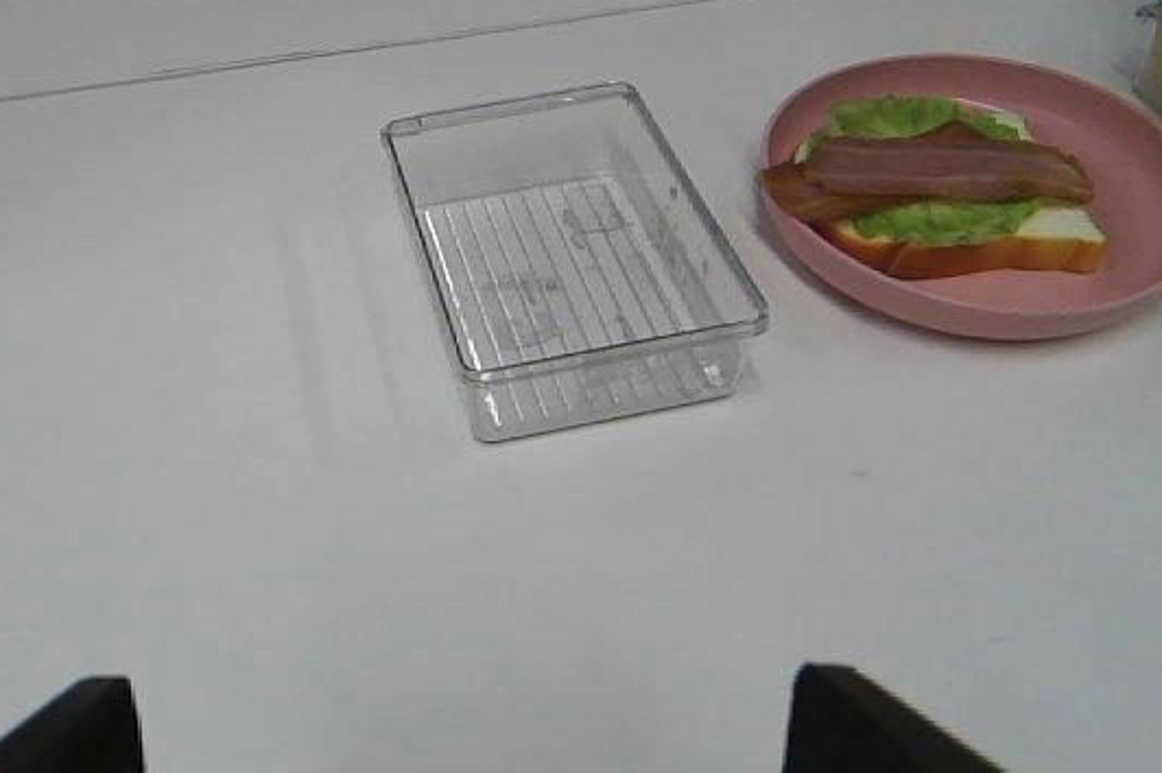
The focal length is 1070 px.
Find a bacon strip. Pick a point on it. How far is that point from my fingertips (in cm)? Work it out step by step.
Where the fingertips would meet: pixel (458, 746), depth ≈ 12.1 cm
Bacon strip: pixel (946, 162), depth ≈ 52.8 cm
Ahead = object depth − fingertip depth = 52.8 − 12.1 = 40.7 cm
Right of the fingertips ≈ 23.7 cm
Down from the fingertips ≈ -17.8 cm
Total distance = √(ahead² + right² + down²) = √(40.7² + 23.7² + (-17.8)²) = 50.3 cm
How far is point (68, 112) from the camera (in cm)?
65.1
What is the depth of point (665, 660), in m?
0.40
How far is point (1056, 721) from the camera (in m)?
0.38
